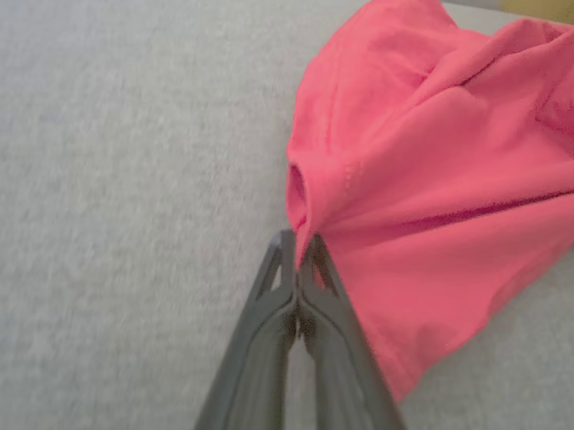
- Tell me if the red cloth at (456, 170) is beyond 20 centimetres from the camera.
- no
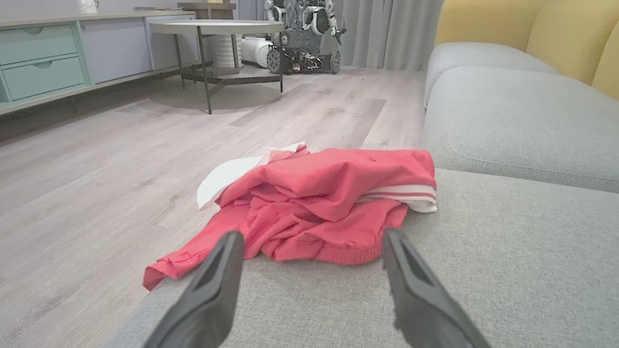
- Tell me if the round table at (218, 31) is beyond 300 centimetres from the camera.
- no
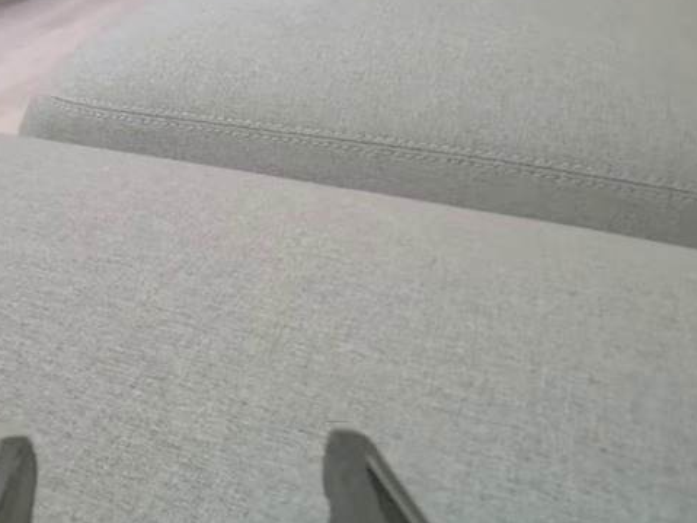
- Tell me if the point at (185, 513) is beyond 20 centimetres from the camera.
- no
